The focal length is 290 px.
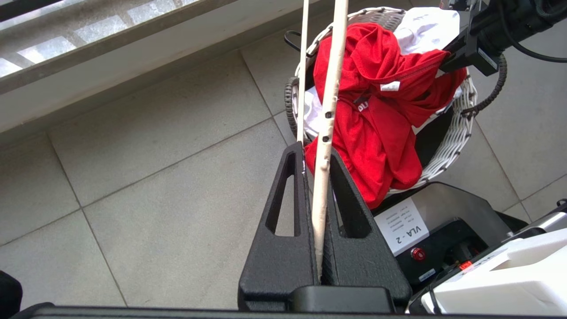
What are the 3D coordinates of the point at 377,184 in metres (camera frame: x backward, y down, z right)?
(-0.502, 0.041, 0.163)

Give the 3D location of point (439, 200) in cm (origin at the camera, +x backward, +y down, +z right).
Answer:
(-65.2, 8.9, 35.2)

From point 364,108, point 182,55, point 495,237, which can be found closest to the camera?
point 364,108

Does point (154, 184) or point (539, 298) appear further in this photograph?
point (154, 184)

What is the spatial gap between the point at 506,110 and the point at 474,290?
0.889m

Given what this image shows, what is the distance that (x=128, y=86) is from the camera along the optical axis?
31.75 inches

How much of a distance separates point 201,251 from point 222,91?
0.470 metres

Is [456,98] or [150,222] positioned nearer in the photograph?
[456,98]

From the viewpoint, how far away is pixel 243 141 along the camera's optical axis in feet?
2.859

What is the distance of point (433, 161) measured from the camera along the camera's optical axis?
596mm

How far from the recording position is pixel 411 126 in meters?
0.543

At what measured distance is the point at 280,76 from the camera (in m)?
0.899

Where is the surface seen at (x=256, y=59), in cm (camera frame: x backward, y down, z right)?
(-89.3, -31.0, -7.9)

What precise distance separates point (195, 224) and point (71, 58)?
1.609ft

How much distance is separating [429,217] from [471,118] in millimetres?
227

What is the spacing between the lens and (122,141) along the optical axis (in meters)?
0.830

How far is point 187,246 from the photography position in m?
0.826

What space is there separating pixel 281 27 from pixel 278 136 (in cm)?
33.5

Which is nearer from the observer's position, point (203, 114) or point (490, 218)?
point (490, 218)

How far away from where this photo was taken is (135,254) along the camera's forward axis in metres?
0.808

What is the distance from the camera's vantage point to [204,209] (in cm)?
84.1

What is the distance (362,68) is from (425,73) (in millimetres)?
101

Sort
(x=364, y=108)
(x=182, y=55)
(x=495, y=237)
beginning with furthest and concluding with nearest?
(x=182, y=55) > (x=495, y=237) > (x=364, y=108)
